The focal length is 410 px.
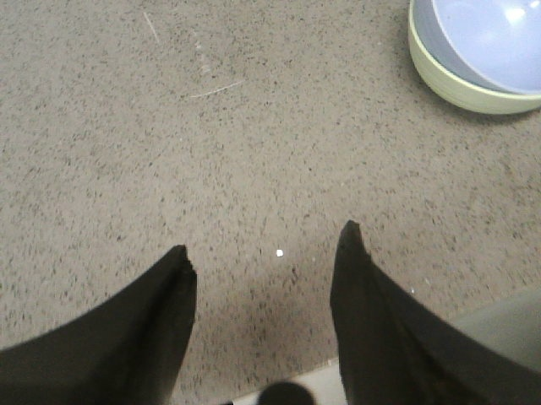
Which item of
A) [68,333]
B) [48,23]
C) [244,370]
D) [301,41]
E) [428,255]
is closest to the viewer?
[68,333]

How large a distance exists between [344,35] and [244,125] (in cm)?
12.3

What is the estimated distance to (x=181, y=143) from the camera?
1.080 ft

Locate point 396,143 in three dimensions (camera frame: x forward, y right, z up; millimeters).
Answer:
(318, 96, 31)

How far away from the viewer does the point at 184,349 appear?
0.360 ft

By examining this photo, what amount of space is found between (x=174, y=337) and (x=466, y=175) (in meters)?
0.27

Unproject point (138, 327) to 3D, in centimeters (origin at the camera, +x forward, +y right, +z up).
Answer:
(7.7, -2.5, -2.7)

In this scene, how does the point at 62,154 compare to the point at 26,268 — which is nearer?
the point at 26,268

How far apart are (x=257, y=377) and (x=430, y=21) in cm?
24.7

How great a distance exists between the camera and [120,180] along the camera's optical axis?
31.9 cm

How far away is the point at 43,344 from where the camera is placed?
7.0cm

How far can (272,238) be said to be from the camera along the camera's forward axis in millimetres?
293

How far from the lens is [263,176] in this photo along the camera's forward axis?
0.31 metres

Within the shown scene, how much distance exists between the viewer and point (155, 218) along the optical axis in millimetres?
304

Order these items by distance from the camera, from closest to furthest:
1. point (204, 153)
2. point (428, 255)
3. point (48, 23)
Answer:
point (428, 255) → point (204, 153) → point (48, 23)

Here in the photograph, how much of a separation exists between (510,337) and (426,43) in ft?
0.64

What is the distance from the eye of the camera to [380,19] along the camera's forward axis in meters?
0.37

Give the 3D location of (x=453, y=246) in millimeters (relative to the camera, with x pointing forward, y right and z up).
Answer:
(284, 124, -43)

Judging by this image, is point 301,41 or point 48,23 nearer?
point 301,41

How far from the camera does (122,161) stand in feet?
1.07

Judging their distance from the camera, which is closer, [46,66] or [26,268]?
[26,268]

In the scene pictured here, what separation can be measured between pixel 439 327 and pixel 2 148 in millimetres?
362

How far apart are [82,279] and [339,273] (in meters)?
0.23
